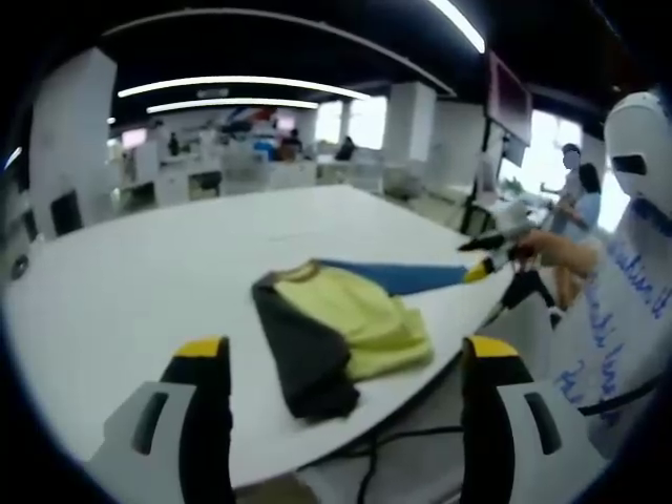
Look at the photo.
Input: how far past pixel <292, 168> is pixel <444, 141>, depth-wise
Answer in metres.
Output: ~1.91 metres.
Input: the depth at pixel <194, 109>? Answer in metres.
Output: ~4.23 metres.
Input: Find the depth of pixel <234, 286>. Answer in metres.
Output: ~0.46 metres.
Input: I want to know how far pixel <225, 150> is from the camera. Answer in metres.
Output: ~1.68 metres.
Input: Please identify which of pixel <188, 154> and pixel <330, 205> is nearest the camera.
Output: Pixel <330, 205>.
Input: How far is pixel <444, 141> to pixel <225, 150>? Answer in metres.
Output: ~4.59 metres.
